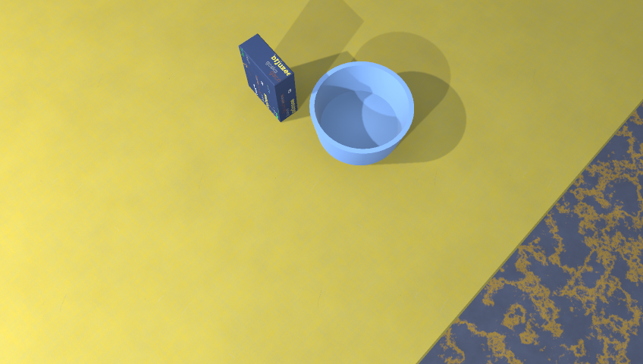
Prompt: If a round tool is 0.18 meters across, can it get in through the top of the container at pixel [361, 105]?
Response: Nope

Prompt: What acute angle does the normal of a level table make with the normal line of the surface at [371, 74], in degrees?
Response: 82

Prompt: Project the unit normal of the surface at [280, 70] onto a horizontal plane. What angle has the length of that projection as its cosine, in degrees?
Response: 90

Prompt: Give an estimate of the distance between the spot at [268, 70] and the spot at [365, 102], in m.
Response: 0.11

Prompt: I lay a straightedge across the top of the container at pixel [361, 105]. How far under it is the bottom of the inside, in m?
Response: 0.04

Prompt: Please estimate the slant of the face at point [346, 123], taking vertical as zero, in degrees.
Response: 90

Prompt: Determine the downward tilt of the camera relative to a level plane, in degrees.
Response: 69

